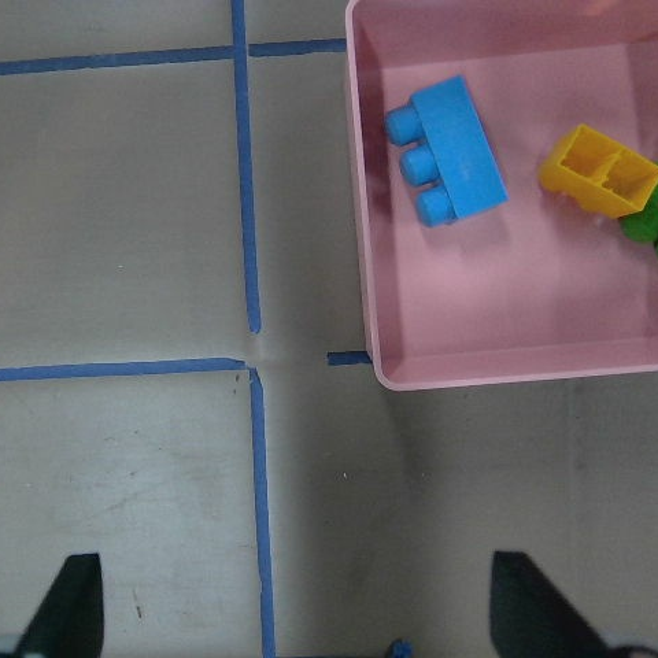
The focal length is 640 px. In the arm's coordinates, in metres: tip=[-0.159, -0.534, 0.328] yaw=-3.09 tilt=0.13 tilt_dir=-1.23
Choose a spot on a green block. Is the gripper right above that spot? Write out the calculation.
Green block: pixel (644, 226)
Where the gripper would land: (286, 410)
Error right in the picture: about 0.256 m
Error up in the picture: about 0.129 m
Picture right, in the arm's axes = (cos(yaw), sin(yaw)) = (cos(-3.09), sin(-3.09)) = (-0.999, -0.052)
Picture up, in the arm's axes = (-sin(yaw), cos(yaw)) = (0.052, -0.999)
Move = error right * picture right + error up * picture up = 0.256 * (-0.999, -0.052) + 0.129 * (0.052, -0.999) = (-0.249, -0.142) m
New position = tip + move = (-0.159, -0.534) + (-0.249, -0.142) = (-0.408, -0.676) m
Distance to move = sqrt((-0.249)^2 + (-0.142)^2) = 0.287 m
Lined up (within 0.02 m)? 0.287 >= 0.02, so no
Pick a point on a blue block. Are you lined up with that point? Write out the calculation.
Blue block: pixel (453, 158)
Where the gripper would land: (286, 410)
Error right in the picture: about 0.120 m
Error up in the picture: about 0.180 m
Picture right, in the arm's axes = (cos(yaw), sin(yaw)) = (cos(-3.09), sin(-3.09)) = (-0.999, -0.052)
Picture up, in the arm's axes = (-sin(yaw), cos(yaw)) = (0.052, -0.999)
Move = error right * picture right + error up * picture up = 0.120 * (-0.999, -0.052) + 0.180 * (0.052, -0.999) = (-0.111, -0.186) m
New position = tip + move = (-0.159, -0.534) + (-0.111, -0.186) = (-0.270, -0.720) m
Distance to move = sqrt((-0.111)^2 + (-0.186)^2) = 0.217 m
Lined up (within 0.02 m)? 0.217 >= 0.02, so no
